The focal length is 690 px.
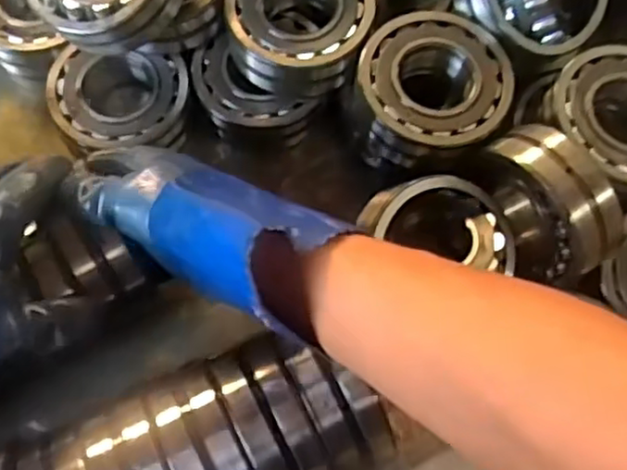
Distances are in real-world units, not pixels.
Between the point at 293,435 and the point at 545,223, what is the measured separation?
23.1cm

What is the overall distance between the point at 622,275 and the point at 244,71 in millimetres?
342

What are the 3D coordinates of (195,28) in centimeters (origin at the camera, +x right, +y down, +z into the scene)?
(-9.6, -16.9, 56.2)

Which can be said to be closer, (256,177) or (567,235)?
(567,235)

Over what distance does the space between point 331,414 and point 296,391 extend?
25 millimetres

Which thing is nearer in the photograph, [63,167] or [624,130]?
[63,167]

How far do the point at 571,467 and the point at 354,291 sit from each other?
0.122 metres

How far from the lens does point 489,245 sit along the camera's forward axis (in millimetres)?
501

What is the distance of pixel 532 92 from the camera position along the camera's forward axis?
57.9 cm

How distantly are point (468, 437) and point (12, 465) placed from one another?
270 millimetres

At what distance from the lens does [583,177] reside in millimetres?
494

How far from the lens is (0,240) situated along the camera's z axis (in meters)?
0.396

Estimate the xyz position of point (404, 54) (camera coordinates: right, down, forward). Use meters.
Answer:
(0.069, -0.137, 0.527)

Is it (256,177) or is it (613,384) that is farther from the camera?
(256,177)

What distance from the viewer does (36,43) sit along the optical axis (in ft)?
1.864

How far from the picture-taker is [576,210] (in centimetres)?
47.5

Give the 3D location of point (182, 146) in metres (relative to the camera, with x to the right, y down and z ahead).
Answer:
(-0.114, -0.077, 0.599)

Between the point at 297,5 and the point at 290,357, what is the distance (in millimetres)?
308

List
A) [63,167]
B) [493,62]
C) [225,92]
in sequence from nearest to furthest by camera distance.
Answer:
[63,167] → [493,62] → [225,92]

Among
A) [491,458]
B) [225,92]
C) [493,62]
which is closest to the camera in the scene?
[491,458]

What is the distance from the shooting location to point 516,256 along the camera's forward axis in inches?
20.99

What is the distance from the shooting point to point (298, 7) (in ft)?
1.919

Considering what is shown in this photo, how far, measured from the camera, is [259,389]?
1.358ft
